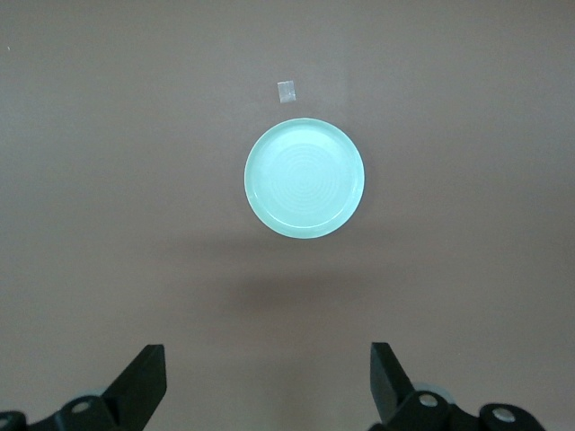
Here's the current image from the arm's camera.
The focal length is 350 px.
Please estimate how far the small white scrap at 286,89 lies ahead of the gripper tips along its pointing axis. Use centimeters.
38.2
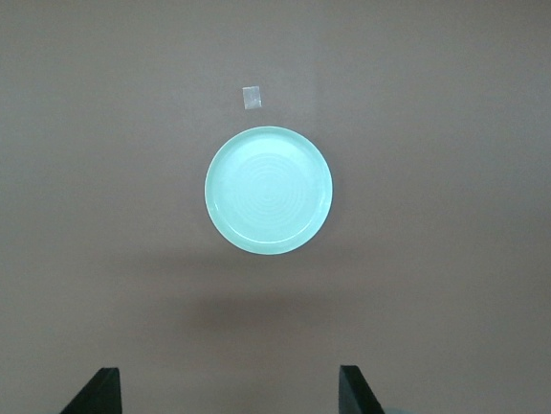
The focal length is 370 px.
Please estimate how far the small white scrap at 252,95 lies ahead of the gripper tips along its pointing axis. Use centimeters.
38.4
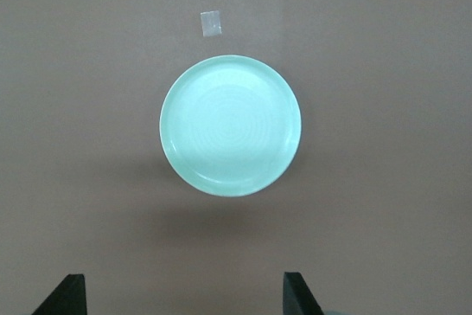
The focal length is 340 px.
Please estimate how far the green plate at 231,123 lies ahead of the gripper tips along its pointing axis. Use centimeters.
29.3
